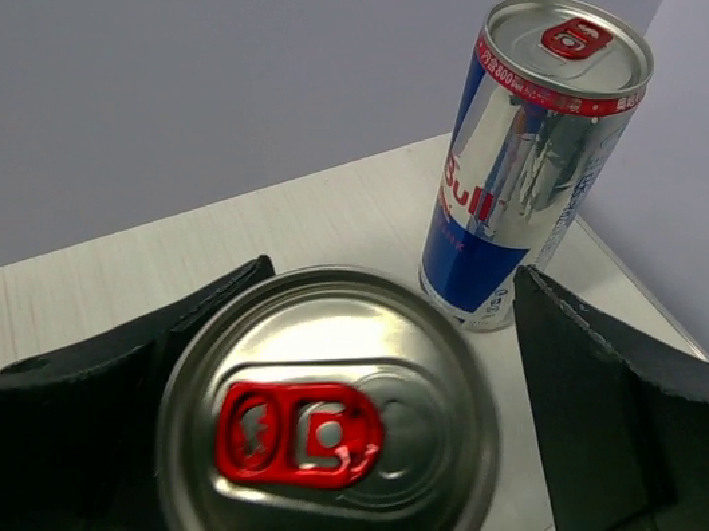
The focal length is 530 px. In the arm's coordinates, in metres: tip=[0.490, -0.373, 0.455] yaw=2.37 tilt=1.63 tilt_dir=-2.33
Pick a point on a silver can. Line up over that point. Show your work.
Silver can: at (329, 424)
Spot straight below the gripper: (366, 401)
Gap right in the image ≈ -0.013 m
Gap up in the image ≈ -0.054 m
Image right, in the arm's axes = (cos(yaw), sin(yaw)) = (cos(2.37), sin(2.37)) = (-0.717, 0.697)
Image up, in the arm's axes = (-sin(yaw), cos(yaw)) = (-0.697, -0.717)
Move = gap right × image right + gap up × image up = -0.013 × (-0.717, 0.697) + (-0.054) × (-0.697, -0.717) = (0.047, 0.030) m
New position = tip + move = (0.490, -0.373) + (0.047, 0.030) = (0.537, -0.343) m
Length of the move = √(0.047² + 0.030²) = 0.056 m
Lined up before moving (within 0.02 m)? 0.056 ≥ 0.02, so no
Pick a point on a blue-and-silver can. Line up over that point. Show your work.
Blue-and-silver can: at (536, 156)
Spot straight below the gripper: (366, 401)
Gap right in the image ≈ 0.041 m
Gap up in the image ≈ 0.034 m
Image right, in the arm's axes = (cos(yaw), sin(yaw)) = (cos(2.37), sin(2.37)) = (-0.717, 0.697)
Image up, in the arm's axes = (-sin(yaw), cos(yaw)) = (-0.697, -0.717)
Move = gap right × image right + gap up × image up = 0.041 × (-0.717, 0.697) + 0.034 × (-0.697, -0.717) = (-0.053, 0.004) m
New position = tip + move = (0.490, -0.373) + (-0.053, 0.004) = (0.437, -0.369) m
Length of the move = √((-0.053)² + 0.004²) = 0.053 m
Lined up before moving (within 0.02 m)? 0.053 ≥ 0.02, so no
